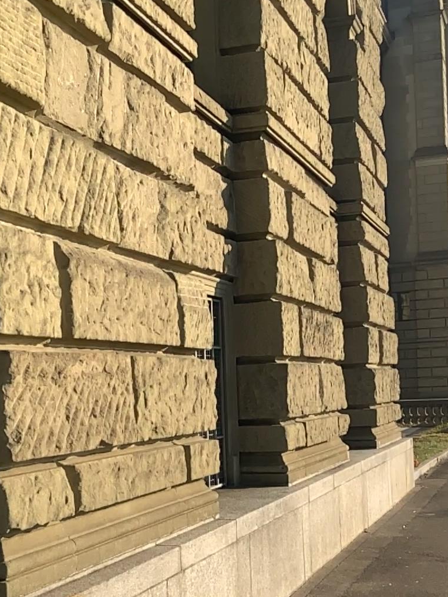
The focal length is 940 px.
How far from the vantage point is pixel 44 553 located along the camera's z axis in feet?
12.6

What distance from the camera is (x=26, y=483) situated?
12.4 feet

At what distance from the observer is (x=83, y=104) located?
15.2ft

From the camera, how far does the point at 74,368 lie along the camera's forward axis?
4156mm

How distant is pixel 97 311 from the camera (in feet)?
14.4

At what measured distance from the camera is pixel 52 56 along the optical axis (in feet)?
14.6

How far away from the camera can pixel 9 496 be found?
3669 millimetres
